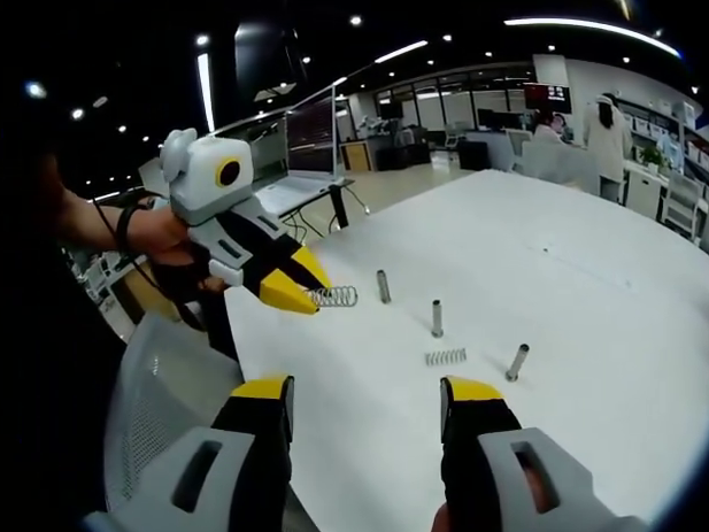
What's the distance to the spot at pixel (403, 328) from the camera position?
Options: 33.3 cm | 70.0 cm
33.3 cm
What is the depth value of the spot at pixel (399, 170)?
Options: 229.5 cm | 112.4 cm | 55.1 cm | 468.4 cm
468.4 cm
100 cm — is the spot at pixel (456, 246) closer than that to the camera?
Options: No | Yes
Yes
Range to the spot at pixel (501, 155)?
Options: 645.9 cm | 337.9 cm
337.9 cm
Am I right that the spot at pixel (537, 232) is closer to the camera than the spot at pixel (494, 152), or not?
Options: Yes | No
Yes
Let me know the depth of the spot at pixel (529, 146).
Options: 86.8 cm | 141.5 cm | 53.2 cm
86.8 cm
